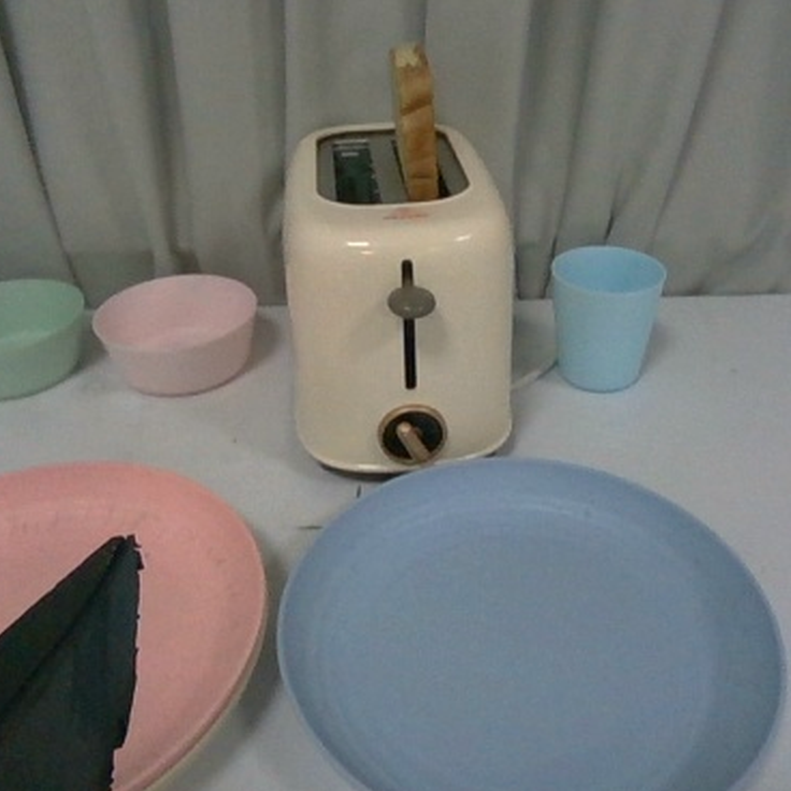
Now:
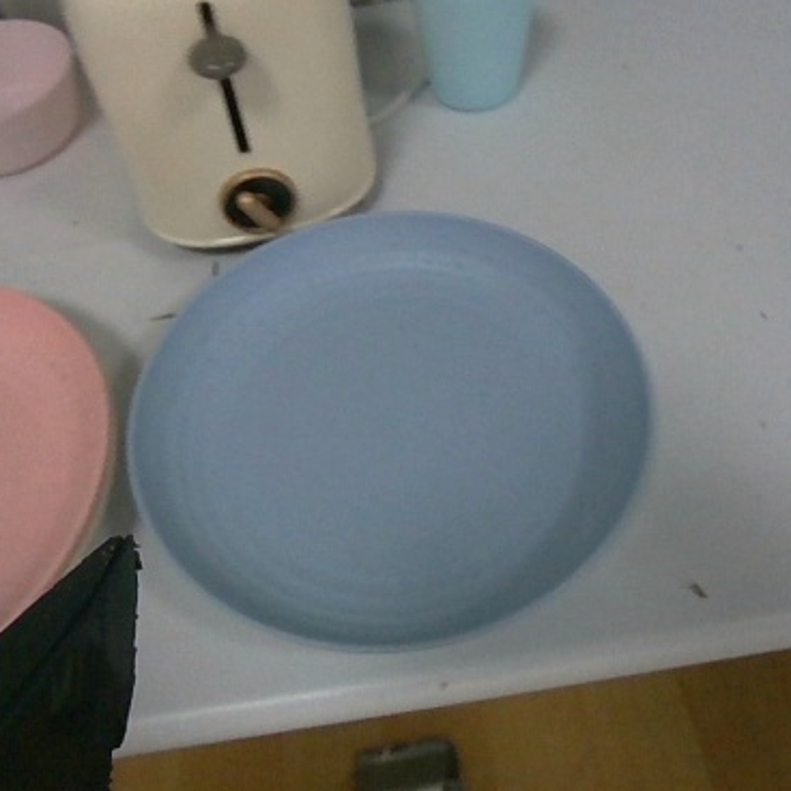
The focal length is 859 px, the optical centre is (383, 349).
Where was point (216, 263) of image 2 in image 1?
[359, 487]
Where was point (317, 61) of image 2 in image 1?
[483, 321]
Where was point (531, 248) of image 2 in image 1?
[658, 503]
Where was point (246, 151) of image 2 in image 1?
[411, 387]
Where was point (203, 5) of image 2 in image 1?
[406, 262]
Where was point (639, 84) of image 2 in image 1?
[747, 388]
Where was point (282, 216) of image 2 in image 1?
[432, 450]
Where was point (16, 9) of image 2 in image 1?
[213, 268]
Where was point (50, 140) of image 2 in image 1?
[223, 372]
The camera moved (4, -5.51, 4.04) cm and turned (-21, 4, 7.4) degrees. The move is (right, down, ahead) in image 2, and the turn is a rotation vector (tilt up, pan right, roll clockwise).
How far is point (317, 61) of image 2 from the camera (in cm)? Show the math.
Match in image 1: (483, 321)
Lens distortion: small
Corrected for the turn = (483, 321) rotated by (21, -4, -7.4) degrees = (402, -22)
Parallax in x = 402 - 317 = 85 px
Pixels from centre = 402 - 383 = 19 px
Depth = (focal length · move right - pixels from centre · move ahead) / parallax = (859 · 4 - 19 · 4.04) / 85 = (3436 - 76.76) / 85 = 3359.24 / 85 = 39.5 cm
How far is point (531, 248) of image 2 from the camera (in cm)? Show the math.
Match in image 1: (658, 503)
Lens distortion: small
Corrected for the turn = (658, 503) rotated by (21, -4, -7.4) degrees = (592, 153)
Parallax in y = 153 - 248 = -95 px
Pixels from centre = 153 - 349 = -196 px
Depth = (focal length · move down - pixels from centre · move ahead) / parallax = (859 · (-5.51) - (-196) · 4.04) / (-95) = (-4733.09 - (-791.84)) / (-95) = -3941.25 / (-95) = 41.5 cm
